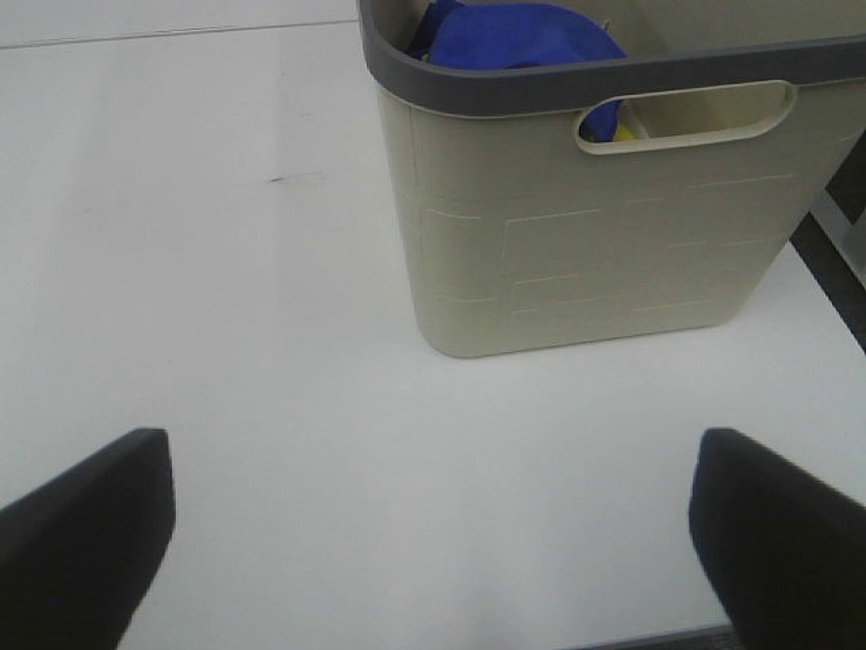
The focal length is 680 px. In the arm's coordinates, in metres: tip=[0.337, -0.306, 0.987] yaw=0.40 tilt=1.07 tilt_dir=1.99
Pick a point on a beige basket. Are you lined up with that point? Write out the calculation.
Beige basket: pixel (596, 232)
Going straight down, the gripper lands: below the picture
Error right in the picture: about 0.084 m
Error up in the picture: about 0.197 m
Picture right, in the arm's axes = (cos(yaw), sin(yaw)) = (cos(0.40), sin(0.40)) = (0.921, 0.389)
Picture up, in the arm's axes = (-sin(yaw), cos(yaw)) = (-0.389, 0.921)
Move = error right * picture right + error up * picture up = 0.084 * (0.921, 0.389) + 0.197 * (-0.389, 0.921) = (0.001, 0.214) m
New position = tip + move = (0.337, -0.306) + (0.001, 0.214) = (0.338, -0.092) m
Distance to move = sqrt(0.001^2 + 0.214^2) = 0.214 m
Lined up (within 0.02 m)? 0.214 >= 0.02, so no
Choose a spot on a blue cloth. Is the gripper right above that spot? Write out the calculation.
Blue cloth: pixel (522, 34)
Going straight down, the gripper lands: below the picture
Error right in the picture: about 0.068 m
Error up in the picture: about 0.413 m
Picture right, in the arm's axes = (cos(yaw), sin(yaw)) = (cos(0.40), sin(0.40)) = (0.921, 0.389)
Picture up, in the arm's axes = (-sin(yaw), cos(yaw)) = (-0.389, 0.921)
Move = error right * picture right + error up * picture up = 0.068 * (0.921, 0.389) + 0.413 * (-0.389, 0.921) = (-0.098, 0.407) m
New position = tip + move = (0.337, -0.306) + (-0.098, 0.407) = (0.239, 0.101) m
Distance to move = sqrt((-0.098)^2 + 0.407^2) = 0.419 m
Lined up (within 0.02 m)? 0.419 >= 0.02, so no
